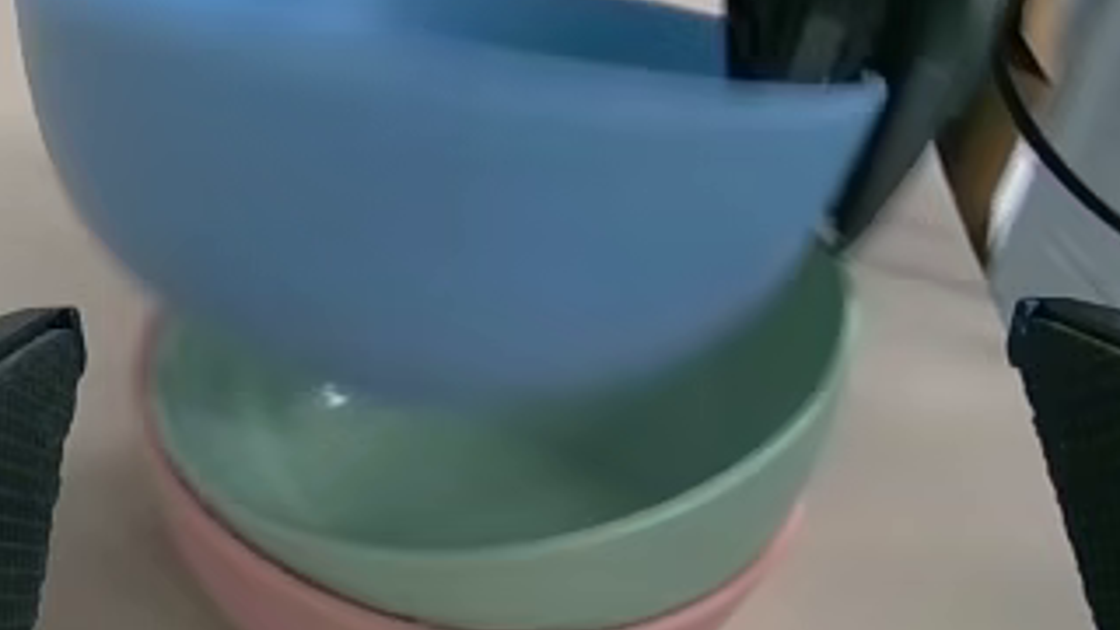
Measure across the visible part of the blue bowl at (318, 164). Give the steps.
Real size ≈ 11.2 cm
Edge pixels: (40, 118), (810, 246)
Size in the image = sqrt((810 - 40)^2 + (246 - 118)^2) = 781 px
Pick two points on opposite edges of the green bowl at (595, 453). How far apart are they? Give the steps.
Real size ≈ 10.2 cm
Edge pixels: (197, 494), (827, 430)
Size in the image = sqrt((827 - 197)^2 + (494 - 430)^2) = 633 px
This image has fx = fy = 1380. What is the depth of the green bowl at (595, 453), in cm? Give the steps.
Distance from the camera = focal length * real size / size in the image = 1380 * 10.2 / 633 = 22.2 cm
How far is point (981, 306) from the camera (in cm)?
40.5
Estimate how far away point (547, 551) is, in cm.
20.2
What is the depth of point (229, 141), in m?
0.17
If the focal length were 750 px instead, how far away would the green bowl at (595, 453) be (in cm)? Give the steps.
Distance from the camera = focal length * real size / size in the image = 750 * 10.2 / 633 = 12.1 cm
